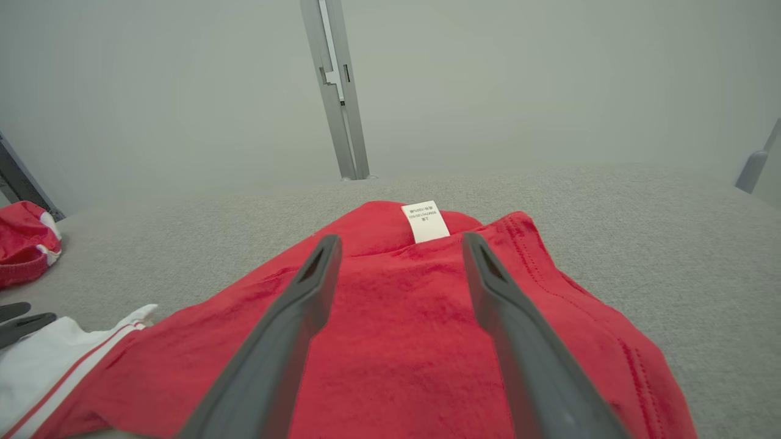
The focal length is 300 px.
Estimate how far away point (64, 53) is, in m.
0.683
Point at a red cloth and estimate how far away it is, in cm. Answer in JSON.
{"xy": [403, 380], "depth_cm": 15.4}
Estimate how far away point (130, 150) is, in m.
0.811
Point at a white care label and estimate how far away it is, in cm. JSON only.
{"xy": [424, 217], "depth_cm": 22.4}
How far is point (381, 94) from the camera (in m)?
0.681
